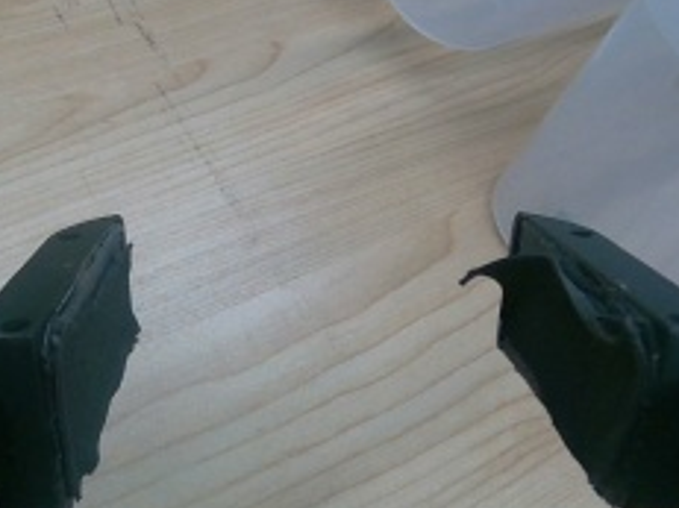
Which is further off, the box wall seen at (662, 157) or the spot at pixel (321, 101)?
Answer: The spot at pixel (321, 101).
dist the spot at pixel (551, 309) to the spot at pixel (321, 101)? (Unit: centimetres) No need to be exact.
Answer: 17 centimetres.
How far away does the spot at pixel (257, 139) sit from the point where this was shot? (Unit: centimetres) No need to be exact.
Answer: 23 centimetres.
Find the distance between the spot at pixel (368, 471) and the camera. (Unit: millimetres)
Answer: 177 millimetres.
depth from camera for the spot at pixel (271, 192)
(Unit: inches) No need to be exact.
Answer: 9 inches.
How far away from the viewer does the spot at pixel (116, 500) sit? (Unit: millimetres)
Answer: 155 millimetres.
